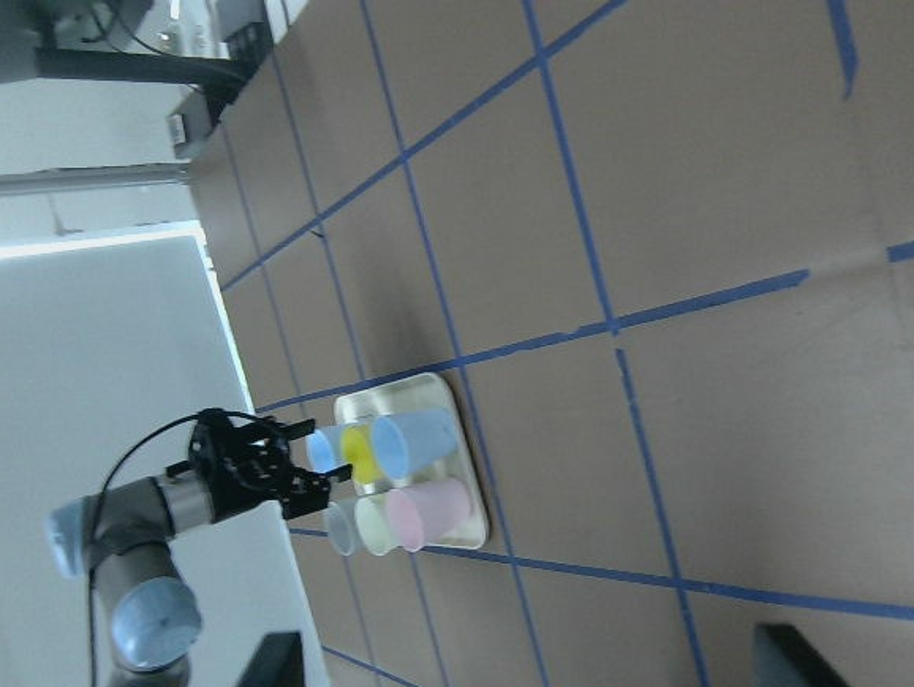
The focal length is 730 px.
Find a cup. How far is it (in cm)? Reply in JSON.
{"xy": [426, 510], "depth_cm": 84.2}
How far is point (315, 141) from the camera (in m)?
0.976
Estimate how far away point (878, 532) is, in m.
0.499
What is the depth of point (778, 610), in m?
0.577
